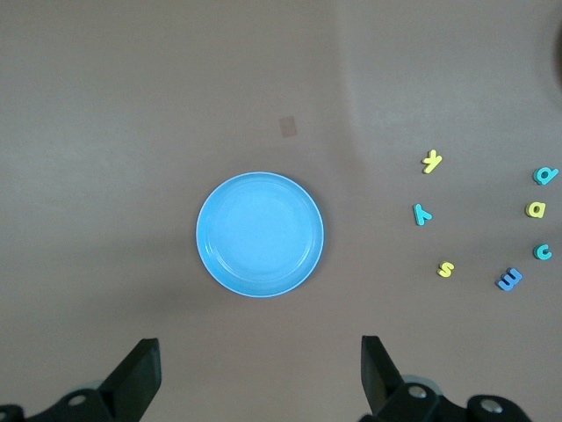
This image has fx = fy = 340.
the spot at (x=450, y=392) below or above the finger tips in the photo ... below
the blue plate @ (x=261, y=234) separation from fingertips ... 38.6 cm
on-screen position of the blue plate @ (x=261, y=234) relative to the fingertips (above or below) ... above
